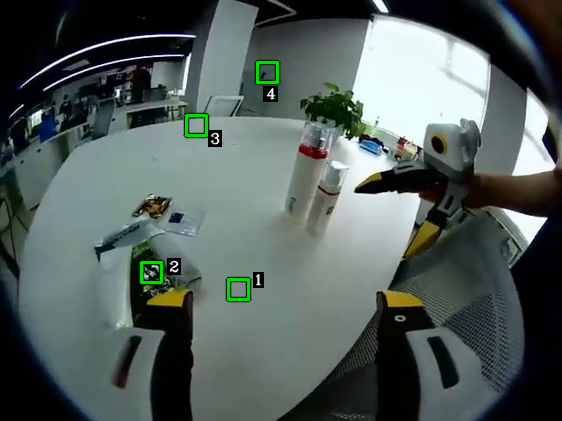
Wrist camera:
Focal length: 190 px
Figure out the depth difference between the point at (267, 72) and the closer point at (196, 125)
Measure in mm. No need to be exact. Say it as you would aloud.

One thousand nine hundred seventy-eight millimetres

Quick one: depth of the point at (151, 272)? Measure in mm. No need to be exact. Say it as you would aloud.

One hundred seventy-six millimetres

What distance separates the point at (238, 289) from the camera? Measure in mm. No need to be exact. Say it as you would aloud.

One hundred ninety-eight millimetres

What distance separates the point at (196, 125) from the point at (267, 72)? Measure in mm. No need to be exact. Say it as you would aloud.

Two thousand nine hundred fourteen millimetres

